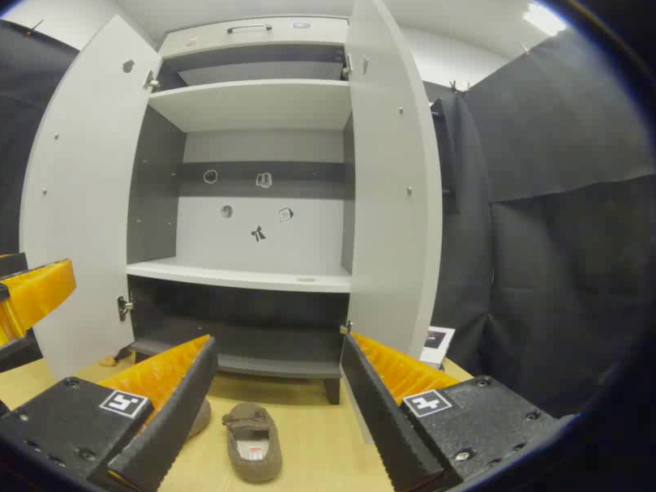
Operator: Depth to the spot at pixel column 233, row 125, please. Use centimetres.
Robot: 62.2
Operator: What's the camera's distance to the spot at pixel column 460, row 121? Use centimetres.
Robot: 99.0
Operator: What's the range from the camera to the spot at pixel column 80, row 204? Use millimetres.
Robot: 266
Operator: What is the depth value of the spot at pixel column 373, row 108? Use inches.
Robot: 12.2
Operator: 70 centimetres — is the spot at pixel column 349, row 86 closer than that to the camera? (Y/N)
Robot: Y
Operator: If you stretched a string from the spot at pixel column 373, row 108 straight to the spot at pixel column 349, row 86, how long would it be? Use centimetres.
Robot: 18.9
